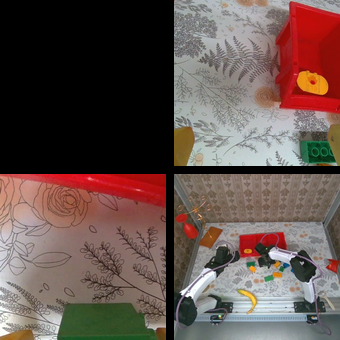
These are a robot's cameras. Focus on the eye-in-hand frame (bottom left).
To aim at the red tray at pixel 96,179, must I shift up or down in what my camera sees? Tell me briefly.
Up, toward the red tray at pixel 96,179.
